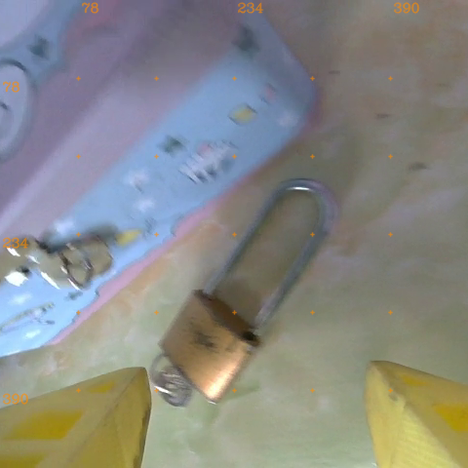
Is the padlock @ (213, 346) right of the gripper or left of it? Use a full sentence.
In the photo, the padlock @ (213, 346) is found to the left of the gripper.

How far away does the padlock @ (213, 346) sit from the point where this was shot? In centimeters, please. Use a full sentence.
The estimated depth of the padlock @ (213, 346) from the camera is 12.8 centimetres.

